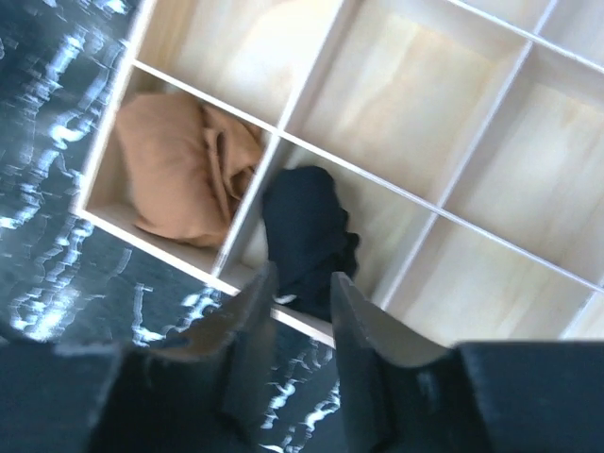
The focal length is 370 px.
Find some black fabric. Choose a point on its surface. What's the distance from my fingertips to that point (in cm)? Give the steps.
Where the fingertips would meet: pixel (301, 278), depth ≈ 14.9 cm
Black fabric: pixel (311, 245), depth ≈ 23.1 cm
Forward = object depth - fingertip depth = 23.1 - 14.9 = 8.2 cm
Right of the fingertips ≈ 0.6 cm
Down from the fingertips ≈ -1.0 cm
Total distance = sqrt(forward^2 + right^2 + down^2) = sqrt(8.2^2 + 0.6^2 + (-1.0)^2) = 8.3 cm
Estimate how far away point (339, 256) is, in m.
0.24
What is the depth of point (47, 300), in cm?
33.4
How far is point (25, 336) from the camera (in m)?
0.34
